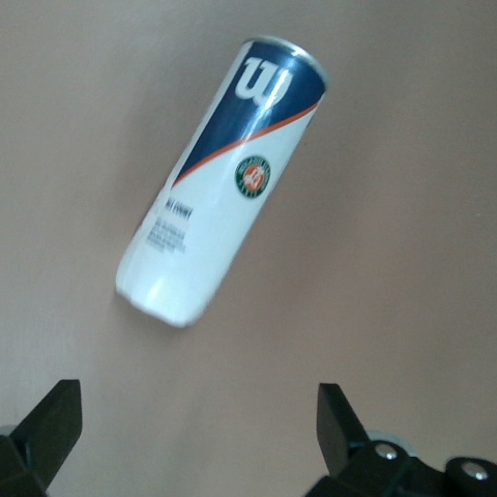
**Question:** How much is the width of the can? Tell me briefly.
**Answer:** My estimate is 69 millimetres.

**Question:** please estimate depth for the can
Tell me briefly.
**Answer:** The camera is 275 millimetres from the can.

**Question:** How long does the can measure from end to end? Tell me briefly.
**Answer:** around 212 millimetres

